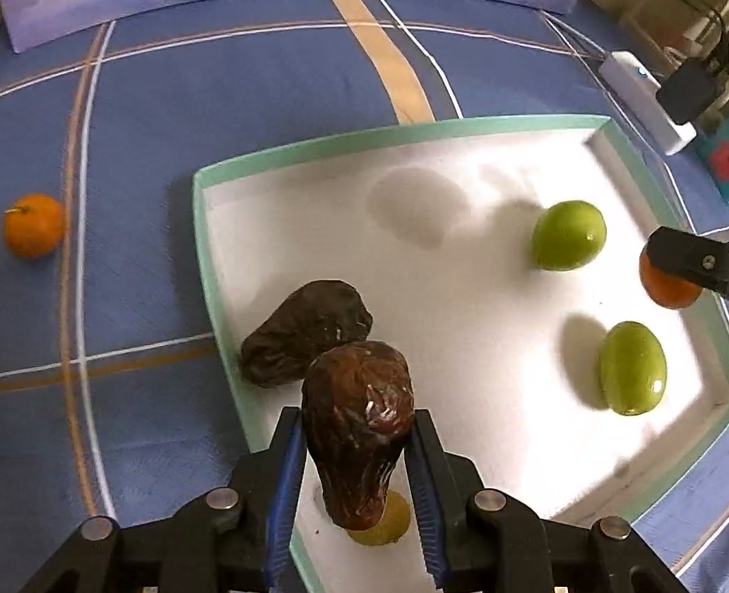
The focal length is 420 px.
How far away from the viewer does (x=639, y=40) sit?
0.428 meters

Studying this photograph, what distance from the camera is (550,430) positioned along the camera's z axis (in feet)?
0.625

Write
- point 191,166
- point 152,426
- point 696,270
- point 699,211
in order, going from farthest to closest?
point 699,211
point 191,166
point 152,426
point 696,270

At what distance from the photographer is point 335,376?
0.102 meters

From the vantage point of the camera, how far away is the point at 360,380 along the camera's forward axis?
0.102 metres

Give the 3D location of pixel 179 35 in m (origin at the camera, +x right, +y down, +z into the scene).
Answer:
(-0.136, -0.197, 0.250)

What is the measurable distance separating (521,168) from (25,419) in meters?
0.317

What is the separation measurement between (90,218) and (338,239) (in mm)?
135

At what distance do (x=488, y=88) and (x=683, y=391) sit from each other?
0.827 feet

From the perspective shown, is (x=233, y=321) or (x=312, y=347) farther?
(x=233, y=321)

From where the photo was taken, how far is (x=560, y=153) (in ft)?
0.873

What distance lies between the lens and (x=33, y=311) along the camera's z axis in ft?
0.542

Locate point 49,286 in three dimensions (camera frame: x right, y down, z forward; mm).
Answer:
(-161, -6, 171)

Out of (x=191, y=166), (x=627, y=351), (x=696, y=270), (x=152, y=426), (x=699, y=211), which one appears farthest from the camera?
(x=699, y=211)

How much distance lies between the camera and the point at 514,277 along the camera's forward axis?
21.9 cm

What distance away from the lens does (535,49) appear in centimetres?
32.2

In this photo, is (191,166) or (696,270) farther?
(191,166)

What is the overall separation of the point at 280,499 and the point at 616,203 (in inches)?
11.54

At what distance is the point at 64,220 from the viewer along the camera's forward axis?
6.98 inches

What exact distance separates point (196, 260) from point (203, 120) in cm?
9.2

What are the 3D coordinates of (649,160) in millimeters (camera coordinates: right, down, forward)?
(245, -118, 286)

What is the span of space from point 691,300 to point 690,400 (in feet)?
0.412

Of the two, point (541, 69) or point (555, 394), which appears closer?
point (555, 394)
